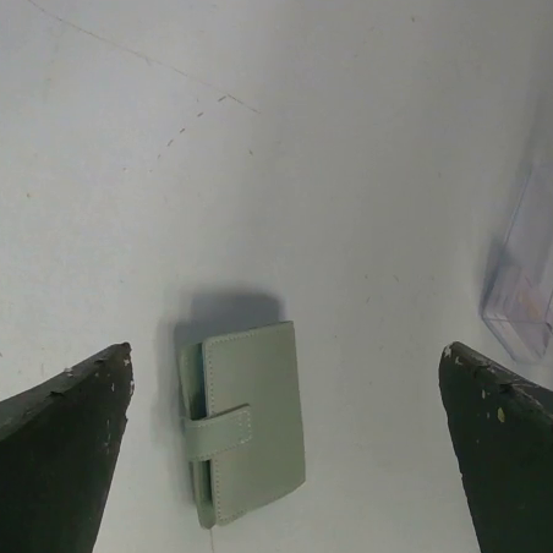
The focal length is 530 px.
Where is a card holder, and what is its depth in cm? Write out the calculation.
Pixel: (240, 371)
Opposite edges: (235, 332), (250, 510)
Size in pixels = sqrt((250 - 235)**2 + (510 - 332)**2) = 179 px
Actual size ~ 10.2 cm
Distance from the camera = focal length * actual size / size in pixels = 530 * 10.2 / 179 = 30.2 cm
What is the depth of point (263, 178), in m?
0.32
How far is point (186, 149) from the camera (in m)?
0.29
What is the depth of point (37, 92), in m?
0.24
